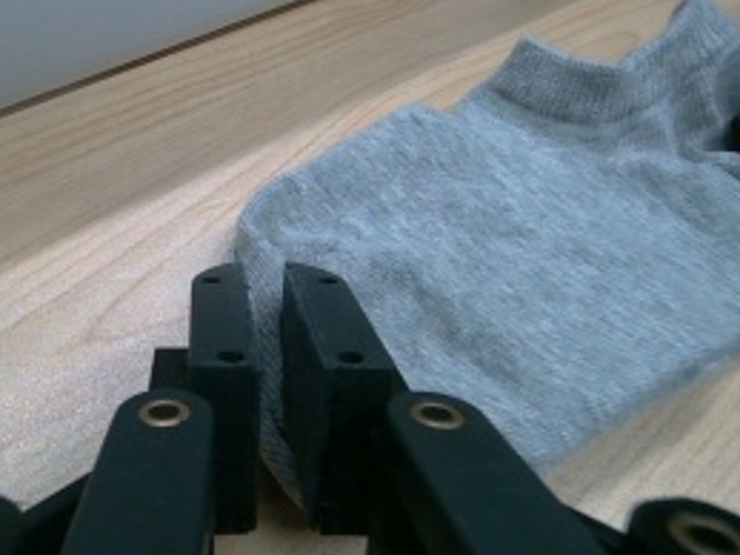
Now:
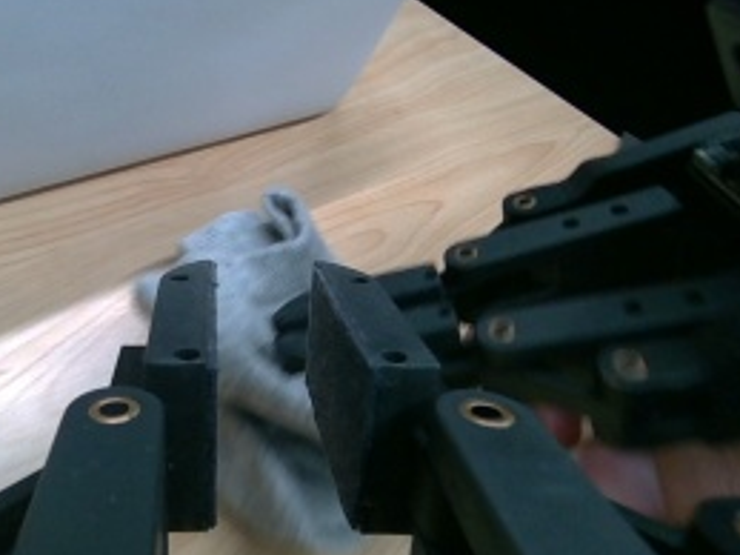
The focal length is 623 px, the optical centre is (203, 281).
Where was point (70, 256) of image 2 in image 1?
[268, 90]
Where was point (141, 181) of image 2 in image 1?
[333, 10]
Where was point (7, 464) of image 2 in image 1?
hidden
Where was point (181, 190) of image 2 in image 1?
[379, 14]
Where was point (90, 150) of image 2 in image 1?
out of view
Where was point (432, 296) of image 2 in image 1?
moved
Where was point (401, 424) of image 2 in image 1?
on the gripper
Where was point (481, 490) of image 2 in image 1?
on the gripper
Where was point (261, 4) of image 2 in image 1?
out of view
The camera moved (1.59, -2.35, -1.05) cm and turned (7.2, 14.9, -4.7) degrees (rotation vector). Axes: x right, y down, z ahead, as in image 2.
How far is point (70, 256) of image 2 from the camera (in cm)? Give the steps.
Same point in image 1: (268, 90)
Lens distortion: small
Without the rotation = (268, 90) rotated by (-7.2, -14.9, 4.7) degrees = (117, 172)
Shift in y = 172 - 256 = -84 px
Pixels from centre = 172 - 281 = -109 px
Depth = (focal length * move down - pixels from centre * move ahead) / shift = (623 * (-2.35) - (-109) * (-1.05)) / (-84) = (-1464.05 - 114.45) / (-84) = -1578.5 / (-84) = 18.8 cm
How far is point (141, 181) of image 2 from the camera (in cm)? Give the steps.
Same point in image 1: (333, 10)
Lens distortion: small
Without the rotation = (333, 10) rotated by (-7.2, -14.9, 4.7) degrees = (184, 108)
Shift in y = 108 - 181 = -73 px
Pixels from centre = 108 - 281 = -173 px
Depth = (focal length * move down - pixels from centre * move ahead) / shift = (623 * (-2.35) - (-173) * (-1.05)) / (-73) = (-1464.05 - 181.65) / (-73) = -1645.7 / (-73) = 22.5 cm
